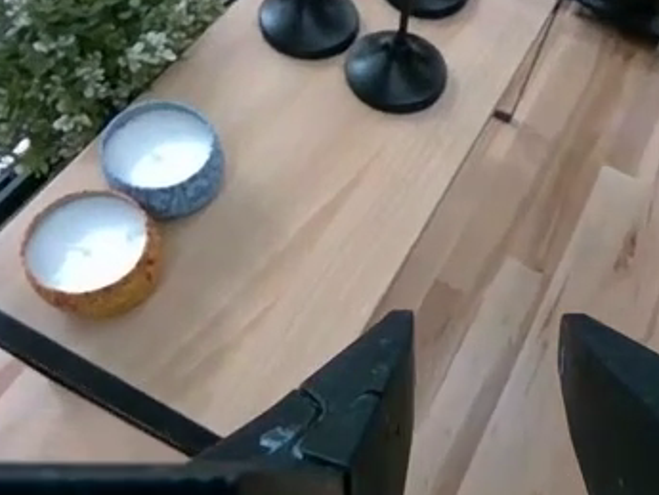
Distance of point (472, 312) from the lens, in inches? 19 in
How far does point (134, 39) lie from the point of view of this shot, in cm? 39 cm
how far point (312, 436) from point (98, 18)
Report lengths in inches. 15 in
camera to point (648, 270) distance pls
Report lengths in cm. 51 cm
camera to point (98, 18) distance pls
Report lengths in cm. 39 cm
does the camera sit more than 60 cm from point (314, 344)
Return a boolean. False
